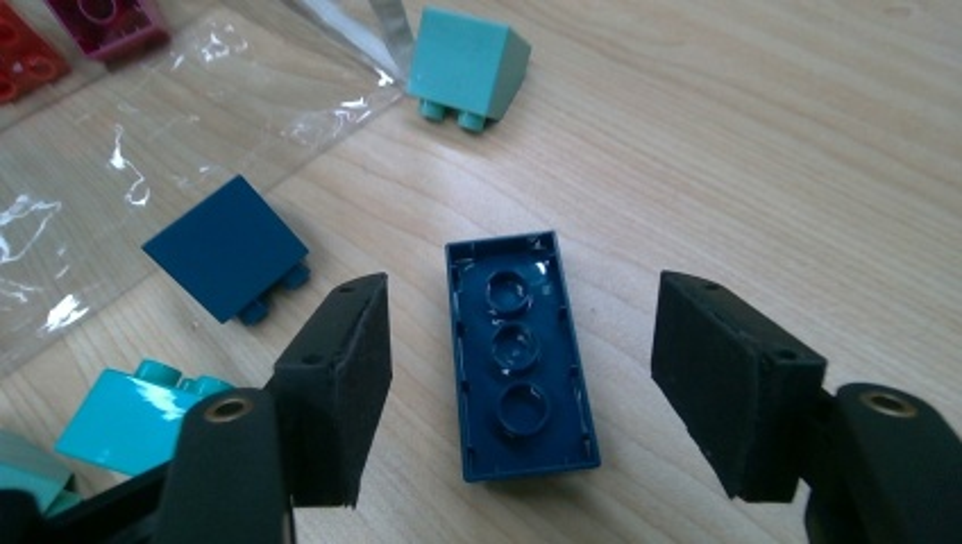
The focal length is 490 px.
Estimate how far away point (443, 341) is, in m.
0.143
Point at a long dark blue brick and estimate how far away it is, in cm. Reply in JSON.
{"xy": [518, 352], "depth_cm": 13.0}
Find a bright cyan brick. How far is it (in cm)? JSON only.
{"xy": [130, 415], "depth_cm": 10.7}
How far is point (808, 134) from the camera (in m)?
0.167
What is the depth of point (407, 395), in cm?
13.6
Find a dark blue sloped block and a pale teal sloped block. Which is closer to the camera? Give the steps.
Dark blue sloped block: at (228, 245), depth ≈ 13.5 cm
Pale teal sloped block: at (468, 66), depth ≈ 16.2 cm
Comparison: 13.5 < 16.2
Answer: dark blue sloped block
